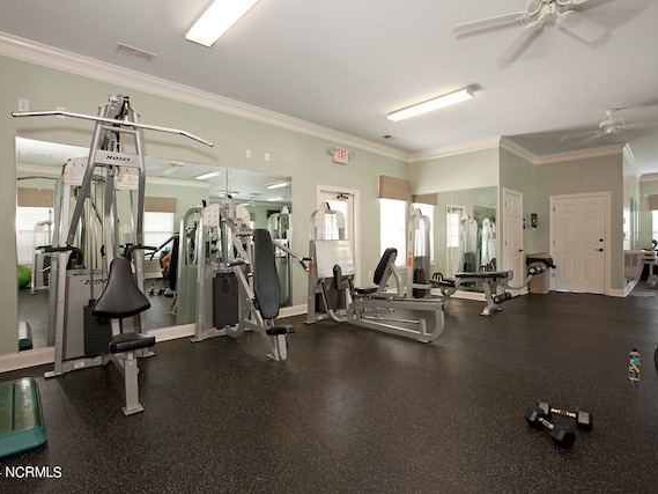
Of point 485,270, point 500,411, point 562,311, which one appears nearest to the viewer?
point 500,411

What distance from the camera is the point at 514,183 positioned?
21.5 ft

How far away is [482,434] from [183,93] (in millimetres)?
4252

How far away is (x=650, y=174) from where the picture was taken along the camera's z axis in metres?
9.43

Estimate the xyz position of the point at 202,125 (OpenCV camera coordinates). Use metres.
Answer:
(-1.51, -1.45, 4.09)

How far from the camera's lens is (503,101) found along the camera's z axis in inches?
173

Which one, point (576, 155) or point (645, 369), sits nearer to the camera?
point (645, 369)

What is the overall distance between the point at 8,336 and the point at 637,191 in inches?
487

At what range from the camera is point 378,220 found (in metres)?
6.34

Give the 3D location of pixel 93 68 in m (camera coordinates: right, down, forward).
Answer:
(-2.28, -1.73, 3.32)

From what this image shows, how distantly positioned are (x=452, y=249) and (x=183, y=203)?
483 centimetres

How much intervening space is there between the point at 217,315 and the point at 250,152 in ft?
7.01

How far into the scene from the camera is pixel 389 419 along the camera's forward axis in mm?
2086

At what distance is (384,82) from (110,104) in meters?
2.71

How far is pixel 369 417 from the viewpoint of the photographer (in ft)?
6.94

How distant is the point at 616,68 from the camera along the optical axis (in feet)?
11.6

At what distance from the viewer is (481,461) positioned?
169 centimetres

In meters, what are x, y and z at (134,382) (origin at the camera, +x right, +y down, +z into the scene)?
(-1.26, 0.88, 2.23)

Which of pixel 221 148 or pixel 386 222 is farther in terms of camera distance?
pixel 386 222

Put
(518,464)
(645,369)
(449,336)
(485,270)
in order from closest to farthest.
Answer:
(518,464) → (645,369) → (449,336) → (485,270)

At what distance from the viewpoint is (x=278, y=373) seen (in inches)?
112

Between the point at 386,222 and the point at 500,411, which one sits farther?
the point at 386,222

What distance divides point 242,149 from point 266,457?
3.66m
